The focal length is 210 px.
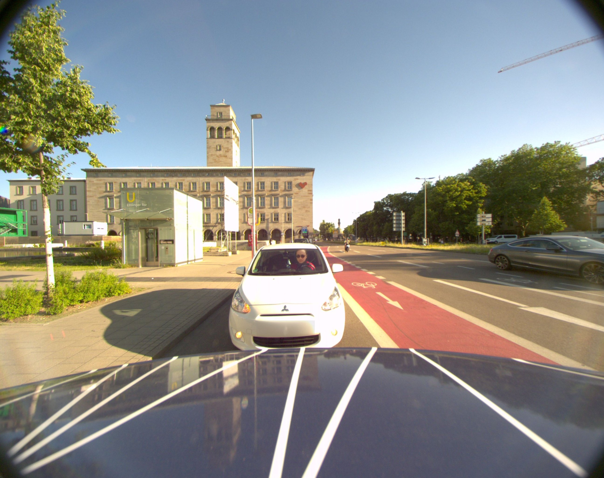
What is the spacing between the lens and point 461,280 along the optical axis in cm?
774

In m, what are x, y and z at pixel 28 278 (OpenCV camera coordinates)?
(-11.11, 1.49, 8.57)

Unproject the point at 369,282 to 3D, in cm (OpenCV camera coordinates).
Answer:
(250, 153, 798)

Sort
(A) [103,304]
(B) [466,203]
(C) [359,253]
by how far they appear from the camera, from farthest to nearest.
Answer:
(B) [466,203] > (C) [359,253] > (A) [103,304]

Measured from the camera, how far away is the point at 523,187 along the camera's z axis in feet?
164

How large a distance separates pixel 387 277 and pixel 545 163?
72.3 metres

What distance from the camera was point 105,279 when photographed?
603 cm

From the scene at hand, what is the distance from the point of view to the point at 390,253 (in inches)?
810

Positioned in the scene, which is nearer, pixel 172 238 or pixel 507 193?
pixel 172 238

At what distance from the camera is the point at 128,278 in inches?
341

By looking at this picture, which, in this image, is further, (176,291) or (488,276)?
(488,276)

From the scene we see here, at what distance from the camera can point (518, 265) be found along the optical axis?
8.05 metres

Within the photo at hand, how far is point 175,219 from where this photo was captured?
37.4 feet

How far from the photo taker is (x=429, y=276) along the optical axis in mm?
8699

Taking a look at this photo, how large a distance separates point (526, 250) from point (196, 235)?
16419 millimetres

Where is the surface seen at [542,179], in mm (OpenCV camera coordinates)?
(59411, -15359, 52592)

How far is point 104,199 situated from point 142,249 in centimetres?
6194

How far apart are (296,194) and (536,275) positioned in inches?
2003

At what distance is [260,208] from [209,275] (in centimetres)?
4805

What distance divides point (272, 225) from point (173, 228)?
44.8 m

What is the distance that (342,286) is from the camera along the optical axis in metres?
7.30

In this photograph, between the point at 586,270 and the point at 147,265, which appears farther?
the point at 147,265

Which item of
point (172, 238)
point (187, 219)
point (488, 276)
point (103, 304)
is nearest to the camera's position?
point (103, 304)
